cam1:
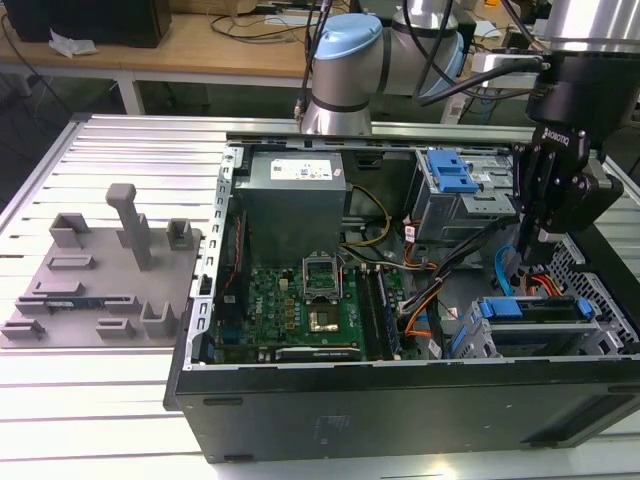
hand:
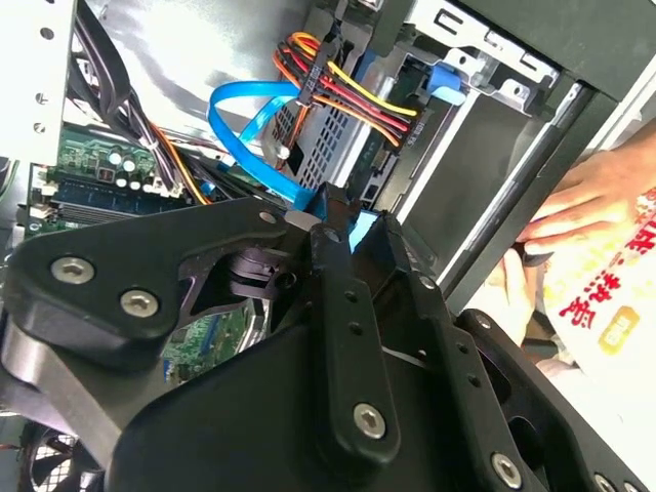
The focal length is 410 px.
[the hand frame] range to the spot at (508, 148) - 21 cm.
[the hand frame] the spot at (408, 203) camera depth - 21 cm.
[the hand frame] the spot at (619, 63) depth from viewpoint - 18 cm.
